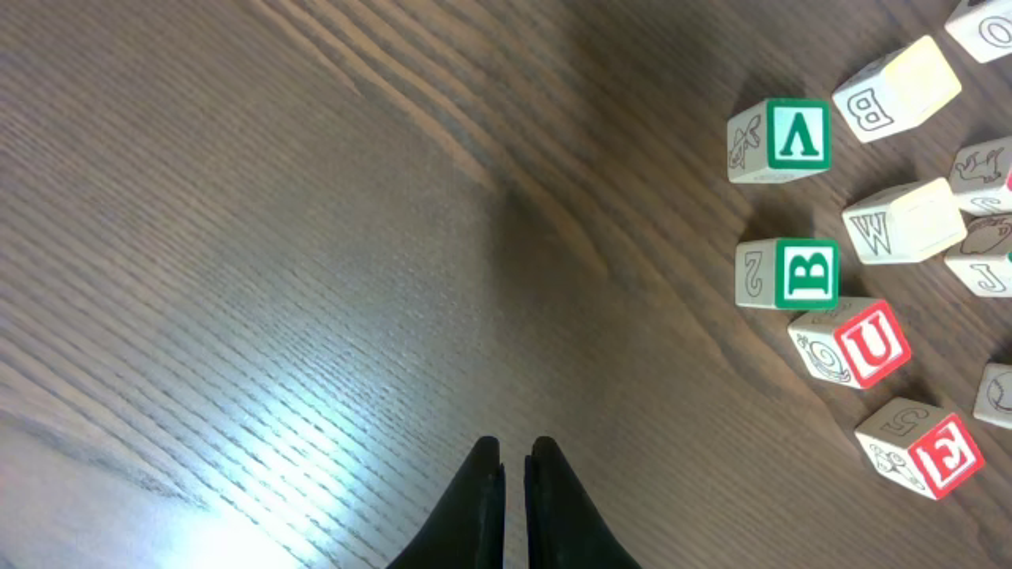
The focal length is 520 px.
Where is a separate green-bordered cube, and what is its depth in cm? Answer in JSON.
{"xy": [807, 278], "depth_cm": 21.8}
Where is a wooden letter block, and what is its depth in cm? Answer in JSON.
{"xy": [914, 440], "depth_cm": 22.8}
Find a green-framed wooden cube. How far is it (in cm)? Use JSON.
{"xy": [781, 131], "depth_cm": 21.6}
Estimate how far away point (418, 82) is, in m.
0.226
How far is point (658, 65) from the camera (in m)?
0.240
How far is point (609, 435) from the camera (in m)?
0.239
